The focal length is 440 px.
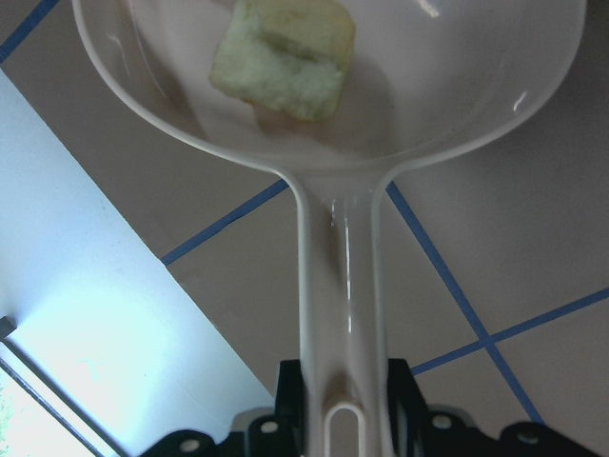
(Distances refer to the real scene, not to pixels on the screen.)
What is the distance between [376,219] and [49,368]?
1.831m

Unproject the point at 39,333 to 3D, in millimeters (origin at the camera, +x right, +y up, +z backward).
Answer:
(-948, -367, -1560)

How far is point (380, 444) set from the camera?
0.138m

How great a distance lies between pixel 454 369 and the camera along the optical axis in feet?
1.439

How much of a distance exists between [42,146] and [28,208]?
0.225m

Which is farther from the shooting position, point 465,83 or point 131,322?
point 131,322

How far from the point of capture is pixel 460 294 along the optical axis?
40.7cm

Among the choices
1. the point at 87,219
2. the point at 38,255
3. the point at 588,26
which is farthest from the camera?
the point at 38,255

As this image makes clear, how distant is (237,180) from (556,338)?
32.7 centimetres

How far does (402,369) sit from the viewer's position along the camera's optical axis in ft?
0.471

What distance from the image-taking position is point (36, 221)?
136.4cm

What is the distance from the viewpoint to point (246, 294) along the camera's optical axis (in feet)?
1.455

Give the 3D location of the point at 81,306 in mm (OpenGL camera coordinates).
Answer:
(-754, -253, -1474)

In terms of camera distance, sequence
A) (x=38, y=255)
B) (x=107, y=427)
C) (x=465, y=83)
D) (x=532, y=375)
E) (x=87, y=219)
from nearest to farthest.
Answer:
(x=465, y=83) < (x=532, y=375) < (x=87, y=219) < (x=38, y=255) < (x=107, y=427)

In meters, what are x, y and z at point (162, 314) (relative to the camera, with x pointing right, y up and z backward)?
(-0.467, -0.272, -1.423)

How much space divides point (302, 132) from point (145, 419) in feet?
5.708

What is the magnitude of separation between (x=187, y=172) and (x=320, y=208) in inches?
10.85

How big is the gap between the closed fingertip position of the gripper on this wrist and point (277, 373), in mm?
334

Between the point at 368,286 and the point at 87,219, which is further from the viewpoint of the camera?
the point at 87,219

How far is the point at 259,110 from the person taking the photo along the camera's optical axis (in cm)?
22.2

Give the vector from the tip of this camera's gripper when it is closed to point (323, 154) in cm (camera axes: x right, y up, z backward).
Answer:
(-0.4, 9.5, -5.9)

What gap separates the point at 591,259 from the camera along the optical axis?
1.230 feet

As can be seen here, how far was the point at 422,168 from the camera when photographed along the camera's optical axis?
0.370 metres

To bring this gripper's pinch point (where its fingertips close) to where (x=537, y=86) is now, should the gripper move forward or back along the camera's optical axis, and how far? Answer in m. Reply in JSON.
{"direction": "forward", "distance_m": 0.019}

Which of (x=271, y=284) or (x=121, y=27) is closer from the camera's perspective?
(x=121, y=27)

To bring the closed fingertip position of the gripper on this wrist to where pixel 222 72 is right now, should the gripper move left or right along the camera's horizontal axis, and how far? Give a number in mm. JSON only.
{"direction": "left", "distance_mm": 54}

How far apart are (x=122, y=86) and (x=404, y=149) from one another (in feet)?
0.419
